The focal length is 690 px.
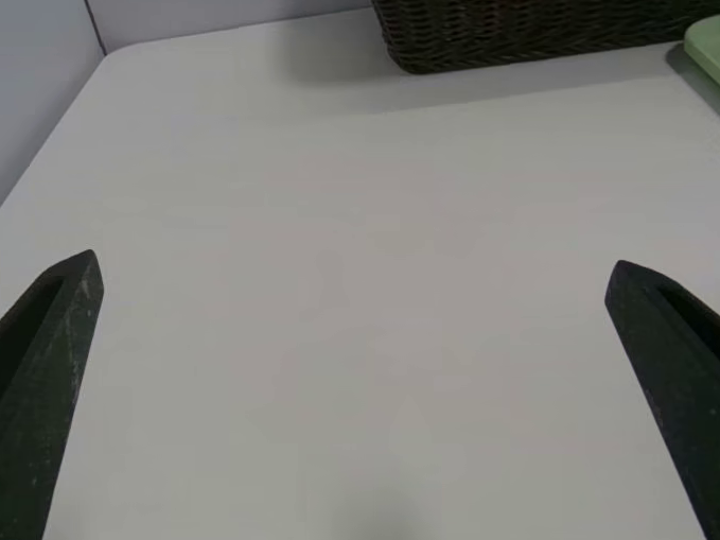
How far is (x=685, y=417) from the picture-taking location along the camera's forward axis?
10.2 centimetres

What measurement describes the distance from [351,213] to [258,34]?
1.004 feet

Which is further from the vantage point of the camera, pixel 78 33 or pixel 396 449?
pixel 78 33

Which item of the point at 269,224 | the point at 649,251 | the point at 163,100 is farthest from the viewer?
the point at 163,100

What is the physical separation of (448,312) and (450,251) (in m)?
0.04

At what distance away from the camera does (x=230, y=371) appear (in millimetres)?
272

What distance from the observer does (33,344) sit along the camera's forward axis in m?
0.09

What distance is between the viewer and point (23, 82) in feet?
1.56

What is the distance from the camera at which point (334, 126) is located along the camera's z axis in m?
0.43

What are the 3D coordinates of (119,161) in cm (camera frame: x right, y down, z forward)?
(-15.6, -7.0, 43.4)

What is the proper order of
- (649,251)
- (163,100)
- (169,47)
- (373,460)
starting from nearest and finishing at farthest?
(373,460) < (649,251) < (163,100) < (169,47)

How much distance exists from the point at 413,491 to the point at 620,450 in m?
0.07

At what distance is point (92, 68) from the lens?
0.59m

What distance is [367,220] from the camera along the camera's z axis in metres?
0.35

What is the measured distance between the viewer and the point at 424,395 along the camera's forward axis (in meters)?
0.25

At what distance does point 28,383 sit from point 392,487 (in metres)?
0.16

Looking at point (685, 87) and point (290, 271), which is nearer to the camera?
point (290, 271)

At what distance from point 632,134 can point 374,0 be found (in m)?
0.18

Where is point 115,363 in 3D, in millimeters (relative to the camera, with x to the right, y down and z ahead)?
(-105, 40, 285)

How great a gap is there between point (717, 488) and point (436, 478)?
13.7cm

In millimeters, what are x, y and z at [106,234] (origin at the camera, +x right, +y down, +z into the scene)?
(-139, -19, 366)

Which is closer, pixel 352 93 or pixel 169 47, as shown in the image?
pixel 352 93

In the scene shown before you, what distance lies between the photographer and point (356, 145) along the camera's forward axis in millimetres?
408
